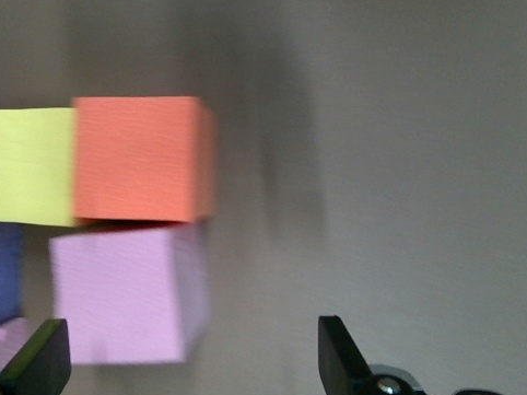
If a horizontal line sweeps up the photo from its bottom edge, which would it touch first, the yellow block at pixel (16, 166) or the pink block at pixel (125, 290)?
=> the pink block
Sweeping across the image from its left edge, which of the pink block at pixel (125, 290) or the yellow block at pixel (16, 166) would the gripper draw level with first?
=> the yellow block
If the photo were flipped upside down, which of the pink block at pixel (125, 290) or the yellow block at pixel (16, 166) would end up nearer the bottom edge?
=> the yellow block
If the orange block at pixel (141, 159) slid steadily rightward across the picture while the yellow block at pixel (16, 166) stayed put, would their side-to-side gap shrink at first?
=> no
